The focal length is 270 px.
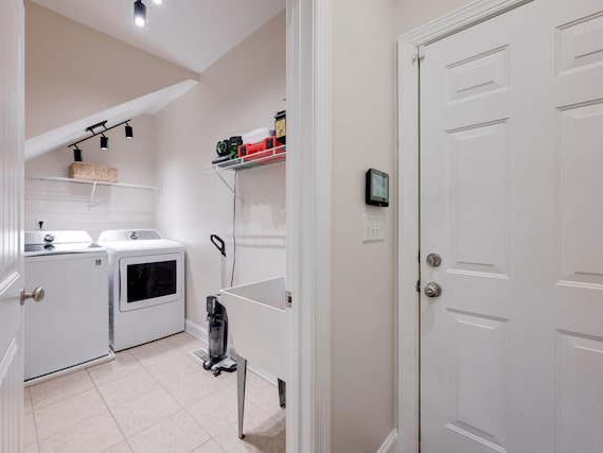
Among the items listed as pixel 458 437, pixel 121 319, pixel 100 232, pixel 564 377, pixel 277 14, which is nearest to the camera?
pixel 564 377

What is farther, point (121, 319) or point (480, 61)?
point (121, 319)

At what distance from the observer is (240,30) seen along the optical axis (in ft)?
7.41

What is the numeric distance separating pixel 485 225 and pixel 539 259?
8.8 inches

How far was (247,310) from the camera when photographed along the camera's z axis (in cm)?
139

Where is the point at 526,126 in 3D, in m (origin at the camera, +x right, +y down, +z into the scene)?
(0.91, -0.41, 1.16)

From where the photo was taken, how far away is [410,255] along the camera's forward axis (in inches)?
56.0

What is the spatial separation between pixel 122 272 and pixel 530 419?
120 inches

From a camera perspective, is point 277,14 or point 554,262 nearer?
point 554,262

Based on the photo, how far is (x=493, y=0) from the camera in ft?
3.94

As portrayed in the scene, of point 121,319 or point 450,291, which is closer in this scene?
point 450,291

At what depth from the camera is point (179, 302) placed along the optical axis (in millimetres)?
3022

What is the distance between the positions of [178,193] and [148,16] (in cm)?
178

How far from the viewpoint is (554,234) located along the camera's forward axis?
1.12 metres

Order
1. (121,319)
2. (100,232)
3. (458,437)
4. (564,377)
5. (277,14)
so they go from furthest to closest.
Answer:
1. (100,232)
2. (121,319)
3. (277,14)
4. (458,437)
5. (564,377)

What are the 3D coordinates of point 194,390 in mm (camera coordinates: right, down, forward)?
(-818, 1245, 2007)

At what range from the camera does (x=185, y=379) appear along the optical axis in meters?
2.15

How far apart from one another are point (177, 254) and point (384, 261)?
96.5 inches

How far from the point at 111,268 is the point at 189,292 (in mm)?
821

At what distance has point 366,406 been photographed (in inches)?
48.6

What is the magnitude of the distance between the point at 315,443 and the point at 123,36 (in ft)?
9.91

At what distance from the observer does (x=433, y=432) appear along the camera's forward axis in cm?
139

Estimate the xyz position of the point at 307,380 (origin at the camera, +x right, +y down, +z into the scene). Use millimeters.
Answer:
(19, 549, 970)
